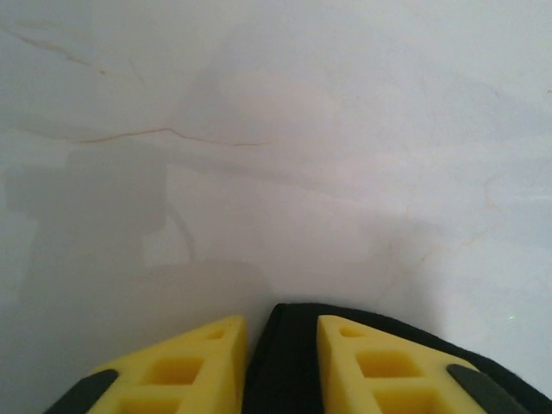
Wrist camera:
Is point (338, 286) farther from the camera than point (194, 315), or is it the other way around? point (338, 286)
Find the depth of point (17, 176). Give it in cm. about 7.1 centimetres
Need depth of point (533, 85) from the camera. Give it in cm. about 15.3 centimetres
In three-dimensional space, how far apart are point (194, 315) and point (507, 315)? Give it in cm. about 14.3 centimetres
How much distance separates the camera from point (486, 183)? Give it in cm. about 14.1 centimetres
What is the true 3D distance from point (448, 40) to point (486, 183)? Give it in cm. about 5.9 centimetres
